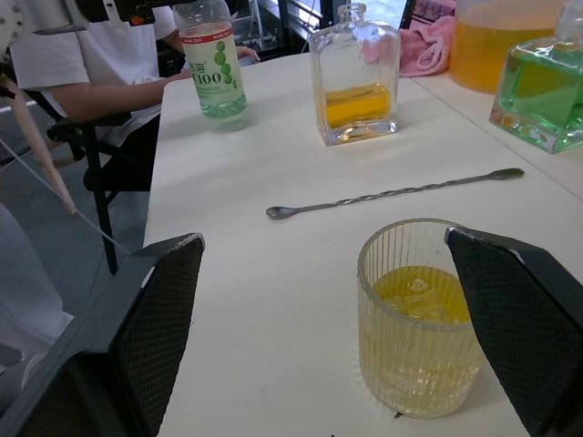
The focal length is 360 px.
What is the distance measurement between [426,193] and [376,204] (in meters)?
0.05

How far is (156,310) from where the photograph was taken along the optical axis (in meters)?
0.07

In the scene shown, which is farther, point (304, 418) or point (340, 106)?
point (340, 106)

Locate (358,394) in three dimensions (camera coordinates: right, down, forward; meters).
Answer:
(0.040, 0.106, 0.210)

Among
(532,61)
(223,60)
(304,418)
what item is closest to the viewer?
(304,418)

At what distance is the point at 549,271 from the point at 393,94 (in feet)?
1.23

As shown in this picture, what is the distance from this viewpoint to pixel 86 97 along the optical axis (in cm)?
88.9

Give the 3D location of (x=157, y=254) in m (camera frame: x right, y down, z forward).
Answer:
(-0.028, 0.008, 0.075)

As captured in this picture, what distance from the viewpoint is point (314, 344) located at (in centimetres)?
23.7

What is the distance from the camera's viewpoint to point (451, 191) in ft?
1.10

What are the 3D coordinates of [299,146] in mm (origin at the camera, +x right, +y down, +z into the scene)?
(11, -85, 439)

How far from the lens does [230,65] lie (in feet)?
1.53

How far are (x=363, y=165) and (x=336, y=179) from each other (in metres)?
0.04

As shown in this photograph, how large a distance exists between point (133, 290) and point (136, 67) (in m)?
1.13

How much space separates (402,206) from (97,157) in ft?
3.19

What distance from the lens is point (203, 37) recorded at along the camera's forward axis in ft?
1.42

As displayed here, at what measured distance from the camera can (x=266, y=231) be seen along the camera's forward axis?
0.33m

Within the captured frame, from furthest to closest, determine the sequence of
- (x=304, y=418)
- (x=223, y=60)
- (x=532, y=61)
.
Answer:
1. (x=223, y=60)
2. (x=532, y=61)
3. (x=304, y=418)

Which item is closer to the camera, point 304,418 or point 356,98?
point 304,418

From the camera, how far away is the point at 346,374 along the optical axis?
8.65 inches

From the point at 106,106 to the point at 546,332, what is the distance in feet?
3.41

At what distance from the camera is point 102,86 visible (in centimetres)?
90.5

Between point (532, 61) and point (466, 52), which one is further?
point (466, 52)
